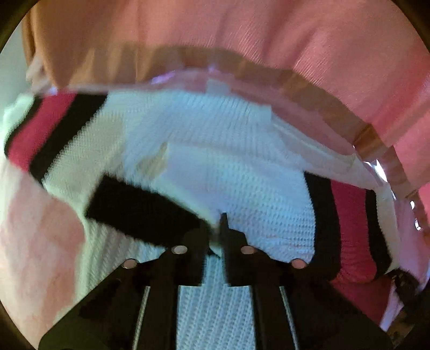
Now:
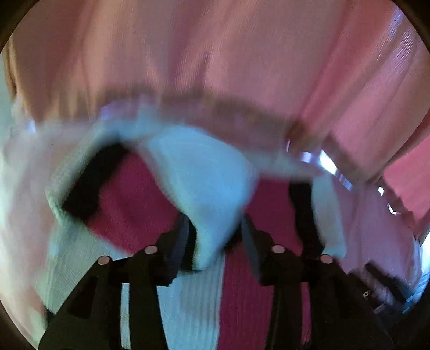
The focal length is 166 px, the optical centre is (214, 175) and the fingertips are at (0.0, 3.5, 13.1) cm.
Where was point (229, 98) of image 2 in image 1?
[317, 89]
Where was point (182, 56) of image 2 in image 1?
[284, 24]
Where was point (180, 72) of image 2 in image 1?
[275, 44]
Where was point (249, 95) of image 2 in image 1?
[339, 91]
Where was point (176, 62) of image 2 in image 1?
[276, 28]
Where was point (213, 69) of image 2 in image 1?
[313, 52]
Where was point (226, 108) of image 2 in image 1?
[307, 97]
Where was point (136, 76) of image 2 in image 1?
[217, 35]
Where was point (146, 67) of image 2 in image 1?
[235, 27]
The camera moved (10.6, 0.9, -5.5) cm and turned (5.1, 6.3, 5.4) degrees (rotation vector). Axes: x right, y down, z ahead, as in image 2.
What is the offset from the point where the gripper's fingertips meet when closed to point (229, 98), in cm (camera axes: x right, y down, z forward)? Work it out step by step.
Same point in image 1: (317, 89)
Lens distortion: too large to triangulate
Estimated depth ~ 29.4 cm
Right of the camera ~ 2.9 cm
Down from the camera ~ -14.8 cm
Offset = (right, down, depth) - fingertips = (2.9, -14.8, 29.4) - (0.0, 3.5, 13.1) = (2.9, -18.3, 16.3) cm
Between the fingers? no
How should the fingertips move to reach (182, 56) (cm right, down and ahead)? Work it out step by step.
Same point in image 1: (284, 24)
Lens distortion: too large to triangulate
Estimated depth ~ 21.4 cm
Right of the camera ~ -5.1 cm
Down from the camera ~ -19.1 cm
Offset = (right, down, depth) - fingertips = (-5.1, -19.1, 21.4) - (0.0, 3.5, 13.1) = (-5.1, -22.6, 8.3) cm
Between the fingers? no
